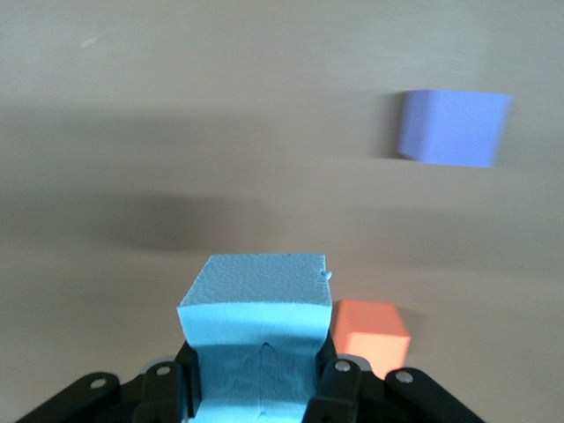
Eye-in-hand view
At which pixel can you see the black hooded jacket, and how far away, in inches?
I don't see a black hooded jacket.

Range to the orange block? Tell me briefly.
The depth is 14.0 in.

